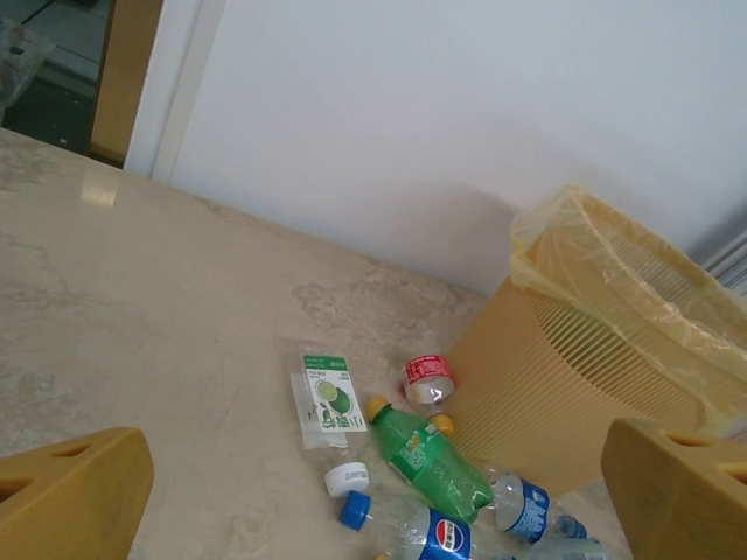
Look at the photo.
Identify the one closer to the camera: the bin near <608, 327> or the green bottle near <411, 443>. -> bin
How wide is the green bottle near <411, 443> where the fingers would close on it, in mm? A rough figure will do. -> 58
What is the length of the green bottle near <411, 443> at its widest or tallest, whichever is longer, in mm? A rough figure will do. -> 156
